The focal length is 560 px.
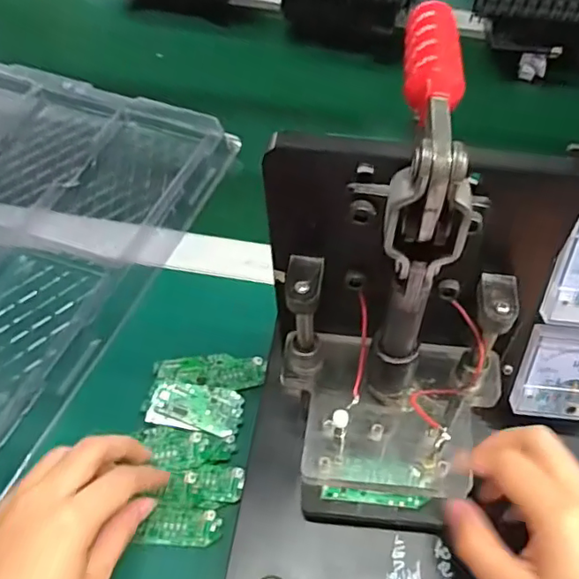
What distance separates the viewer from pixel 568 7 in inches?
25.87

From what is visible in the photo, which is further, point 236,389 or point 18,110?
point 18,110

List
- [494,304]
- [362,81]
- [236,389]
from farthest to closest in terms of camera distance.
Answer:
[362,81], [236,389], [494,304]

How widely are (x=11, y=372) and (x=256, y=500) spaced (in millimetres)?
220

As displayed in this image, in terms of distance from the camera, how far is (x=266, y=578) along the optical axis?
0.940 ft

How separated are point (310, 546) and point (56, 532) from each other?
0.415 ft

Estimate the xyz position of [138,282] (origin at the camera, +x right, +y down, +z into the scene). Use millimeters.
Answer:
(-120, -3, 472)

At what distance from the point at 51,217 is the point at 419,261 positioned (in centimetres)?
41.6

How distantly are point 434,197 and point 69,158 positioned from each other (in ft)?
1.575

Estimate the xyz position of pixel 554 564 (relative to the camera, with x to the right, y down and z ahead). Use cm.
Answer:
(11.5, 12.0, 22.1)

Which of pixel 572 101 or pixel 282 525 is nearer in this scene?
pixel 282 525

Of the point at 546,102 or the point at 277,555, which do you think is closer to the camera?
the point at 277,555

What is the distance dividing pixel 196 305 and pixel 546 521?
0.413 m

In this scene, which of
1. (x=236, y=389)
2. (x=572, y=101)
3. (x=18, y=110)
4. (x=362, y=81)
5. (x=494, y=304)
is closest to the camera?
(x=494, y=304)

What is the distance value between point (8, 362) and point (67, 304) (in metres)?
0.061

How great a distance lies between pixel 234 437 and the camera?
0.388 m

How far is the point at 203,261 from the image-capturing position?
51.6cm

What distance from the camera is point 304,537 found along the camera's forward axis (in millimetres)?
298

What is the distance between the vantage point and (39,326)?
454 mm

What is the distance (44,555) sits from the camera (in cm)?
26.7

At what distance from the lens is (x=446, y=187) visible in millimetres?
163

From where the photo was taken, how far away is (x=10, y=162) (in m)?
0.566

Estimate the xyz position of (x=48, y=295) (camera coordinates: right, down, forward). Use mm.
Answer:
(-190, 7, 473)
